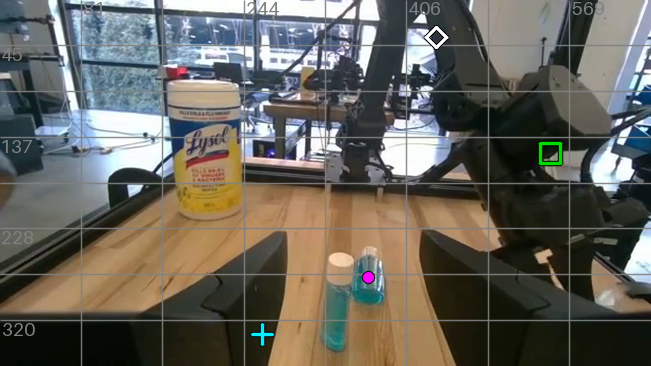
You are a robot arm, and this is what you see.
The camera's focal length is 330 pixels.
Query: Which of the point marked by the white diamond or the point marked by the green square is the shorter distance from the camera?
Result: the point marked by the green square
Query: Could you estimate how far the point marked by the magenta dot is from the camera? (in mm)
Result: about 384 mm
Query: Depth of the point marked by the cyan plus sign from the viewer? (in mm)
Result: about 78 mm
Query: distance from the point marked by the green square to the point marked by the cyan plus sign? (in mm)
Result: about 308 mm
